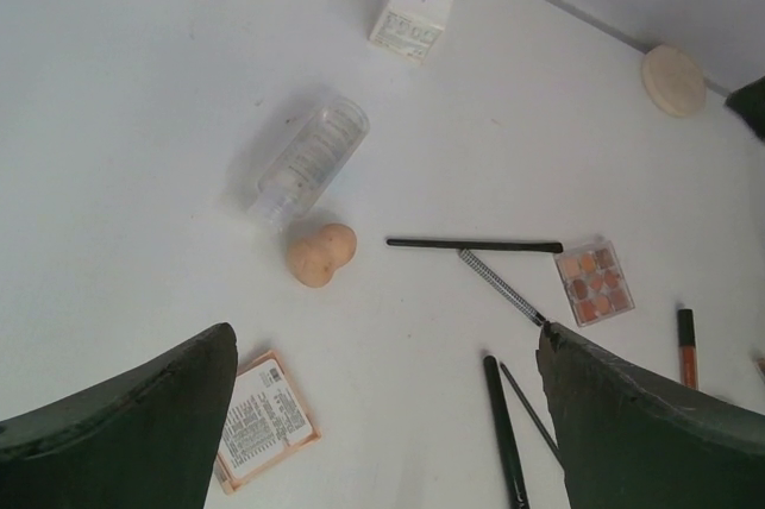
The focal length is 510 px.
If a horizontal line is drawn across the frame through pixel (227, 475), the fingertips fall above it.
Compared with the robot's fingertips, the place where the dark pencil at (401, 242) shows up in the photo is higher.
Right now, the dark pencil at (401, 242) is 11 in from the gripper tips.
